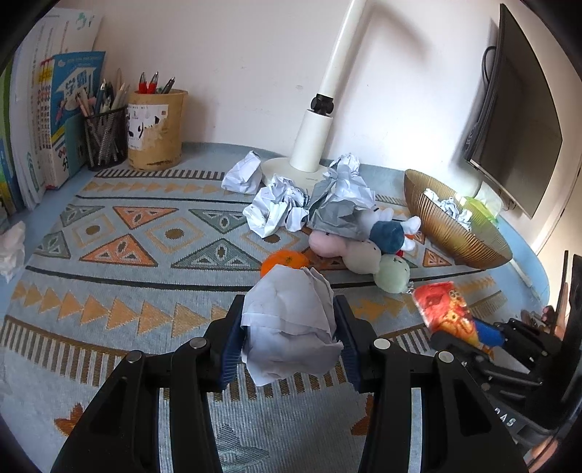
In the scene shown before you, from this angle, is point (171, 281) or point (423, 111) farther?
point (423, 111)

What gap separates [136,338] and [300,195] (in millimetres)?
185

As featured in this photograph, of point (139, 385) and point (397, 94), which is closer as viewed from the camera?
point (139, 385)

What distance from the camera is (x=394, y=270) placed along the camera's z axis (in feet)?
0.65

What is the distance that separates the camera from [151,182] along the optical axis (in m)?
0.26

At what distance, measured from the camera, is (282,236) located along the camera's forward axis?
0.779 ft

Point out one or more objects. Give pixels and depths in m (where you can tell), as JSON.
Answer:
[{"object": "crumpled white paper ball", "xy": [291, 327], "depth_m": 0.083}, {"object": "orange", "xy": [283, 262]}, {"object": "tabletop", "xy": [109, 364]}]

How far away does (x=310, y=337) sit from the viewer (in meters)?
0.08

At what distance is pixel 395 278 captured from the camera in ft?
0.64

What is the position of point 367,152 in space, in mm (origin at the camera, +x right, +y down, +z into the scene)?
(170, -195, 435)

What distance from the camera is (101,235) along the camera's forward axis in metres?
0.17

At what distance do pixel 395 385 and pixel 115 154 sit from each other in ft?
1.40

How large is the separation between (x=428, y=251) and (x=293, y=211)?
23.8 cm

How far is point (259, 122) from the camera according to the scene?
1.179ft

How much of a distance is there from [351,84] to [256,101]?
0.18 m

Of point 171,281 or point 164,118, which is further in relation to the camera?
point 164,118

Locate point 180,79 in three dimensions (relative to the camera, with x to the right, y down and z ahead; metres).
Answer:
(-0.183, -0.277, 0.269)

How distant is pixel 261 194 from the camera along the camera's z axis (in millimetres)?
220
